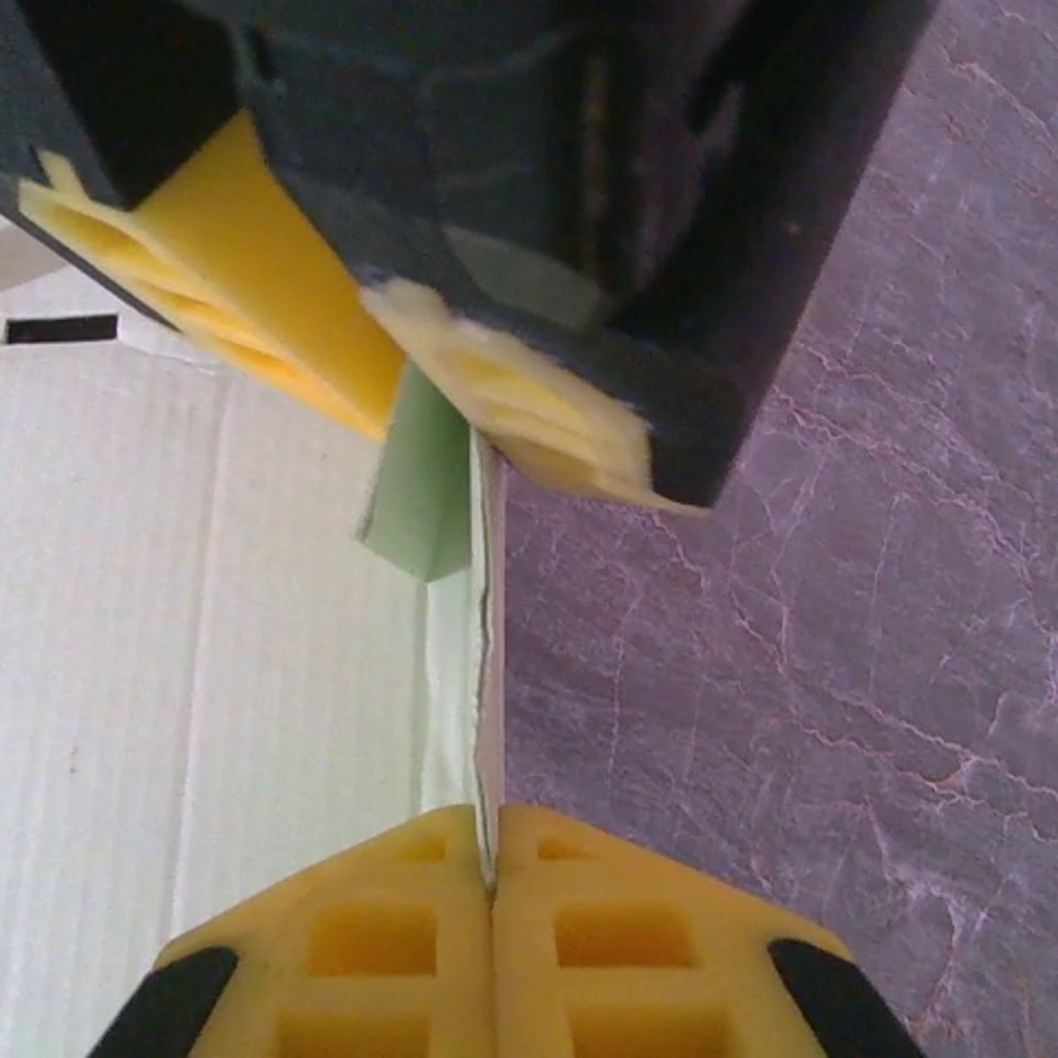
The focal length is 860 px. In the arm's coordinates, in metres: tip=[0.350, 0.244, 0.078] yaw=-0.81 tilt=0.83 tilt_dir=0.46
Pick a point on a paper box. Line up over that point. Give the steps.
Paper box: pixel (135, 684)
Spot straight below the gripper: (388, 835)
Offset right in the image ≈ -0.042 m
Offset up in the image ≈ 0.022 m
Image right, in the arm's axes = (cos(yaw), sin(yaw)) = (cos(-0.81), sin(-0.81)) = (0.689, -0.724)
Image up, in the arm's axes = (-sin(yaw), cos(yaw)) = (0.724, 0.689)
Move = offset right × image right + offset up × image up = -0.042 × (0.689, -0.724) + 0.022 × (0.724, 0.689) = (-0.013, 0.046) m
Target = tip + move = (0.350, 0.244) + (-0.013, 0.046) = (0.337, 0.290) m
Distance to move = √((-0.013)² + 0.046²) = 0.048 m
Already lined up (within 0.02 m)? 0.048 ≥ 0.02, so no
